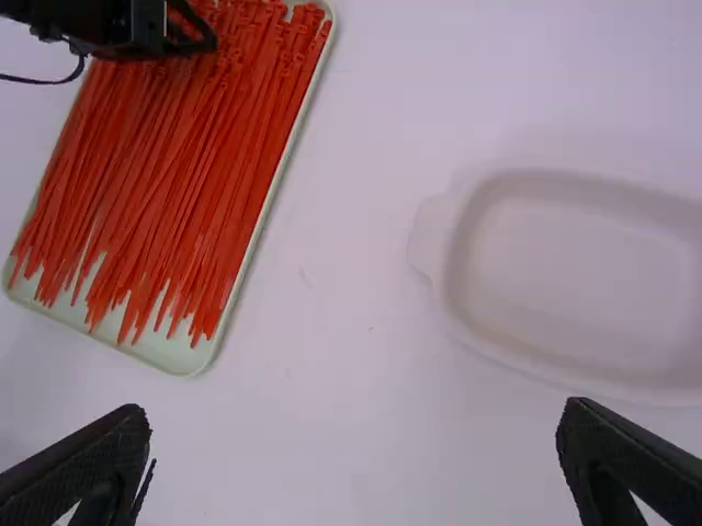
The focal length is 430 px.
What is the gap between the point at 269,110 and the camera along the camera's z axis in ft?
1.310

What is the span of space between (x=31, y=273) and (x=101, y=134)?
6.37 inches

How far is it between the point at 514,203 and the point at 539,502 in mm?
219

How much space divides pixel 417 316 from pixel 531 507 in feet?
0.516

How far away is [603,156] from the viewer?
0.331 meters

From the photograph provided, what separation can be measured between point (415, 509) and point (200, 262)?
0.895 ft

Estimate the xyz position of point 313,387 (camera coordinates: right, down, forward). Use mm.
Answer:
(-32, 98, 354)

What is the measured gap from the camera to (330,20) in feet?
1.318

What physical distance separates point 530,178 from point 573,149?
5.7cm

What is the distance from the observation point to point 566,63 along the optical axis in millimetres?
351

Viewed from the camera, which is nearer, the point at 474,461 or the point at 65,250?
the point at 474,461

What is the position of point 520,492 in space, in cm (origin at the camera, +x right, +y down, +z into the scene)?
(12.0, 16.1, 30.5)

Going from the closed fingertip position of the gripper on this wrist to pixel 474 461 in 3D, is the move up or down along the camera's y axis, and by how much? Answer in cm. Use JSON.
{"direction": "down", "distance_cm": 10.8}

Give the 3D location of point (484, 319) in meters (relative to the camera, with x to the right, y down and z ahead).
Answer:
(0.101, 0.039, 0.329)

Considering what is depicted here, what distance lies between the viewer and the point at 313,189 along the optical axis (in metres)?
0.385

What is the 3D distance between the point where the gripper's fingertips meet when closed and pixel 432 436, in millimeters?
256

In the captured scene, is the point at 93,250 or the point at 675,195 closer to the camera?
the point at 675,195

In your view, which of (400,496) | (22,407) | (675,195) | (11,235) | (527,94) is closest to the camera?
(675,195)

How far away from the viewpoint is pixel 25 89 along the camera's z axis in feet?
1.607

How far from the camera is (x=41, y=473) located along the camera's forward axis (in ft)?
0.212

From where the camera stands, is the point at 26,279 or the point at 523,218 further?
the point at 26,279

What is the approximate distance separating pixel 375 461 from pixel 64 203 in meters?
0.403

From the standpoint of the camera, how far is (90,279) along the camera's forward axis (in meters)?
0.425

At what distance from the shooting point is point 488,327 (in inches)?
12.85

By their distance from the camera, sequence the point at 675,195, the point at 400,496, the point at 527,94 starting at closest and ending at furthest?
the point at 675,195 < the point at 400,496 < the point at 527,94

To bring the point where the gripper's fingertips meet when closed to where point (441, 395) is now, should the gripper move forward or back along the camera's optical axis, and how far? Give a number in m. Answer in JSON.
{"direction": "forward", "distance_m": 0.234}

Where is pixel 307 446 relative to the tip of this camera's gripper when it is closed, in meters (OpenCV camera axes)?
(-0.037, 0.110, 0.252)
